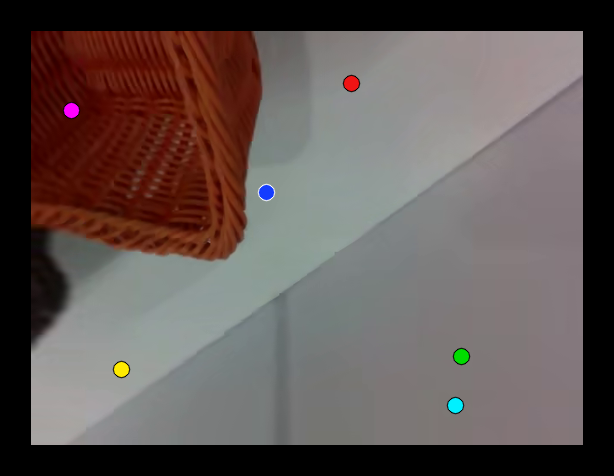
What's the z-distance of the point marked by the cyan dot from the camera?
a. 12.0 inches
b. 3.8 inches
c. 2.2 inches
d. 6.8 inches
a
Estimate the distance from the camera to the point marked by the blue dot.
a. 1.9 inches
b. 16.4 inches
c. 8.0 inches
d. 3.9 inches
b
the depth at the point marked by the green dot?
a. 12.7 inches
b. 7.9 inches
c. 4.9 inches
a
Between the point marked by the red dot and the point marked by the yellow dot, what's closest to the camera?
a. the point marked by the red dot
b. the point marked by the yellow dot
a
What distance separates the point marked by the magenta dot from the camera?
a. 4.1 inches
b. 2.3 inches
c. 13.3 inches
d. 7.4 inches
c
